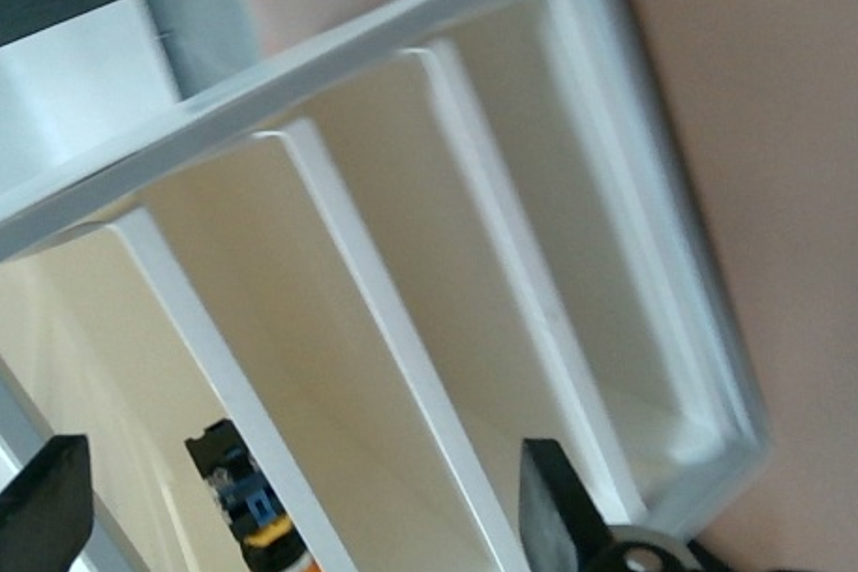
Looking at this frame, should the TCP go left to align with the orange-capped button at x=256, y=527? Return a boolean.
True

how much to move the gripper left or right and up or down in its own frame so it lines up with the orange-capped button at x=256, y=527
2.8 centimetres left, 7.9 centimetres down

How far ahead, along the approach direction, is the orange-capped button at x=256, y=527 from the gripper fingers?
12.1 centimetres

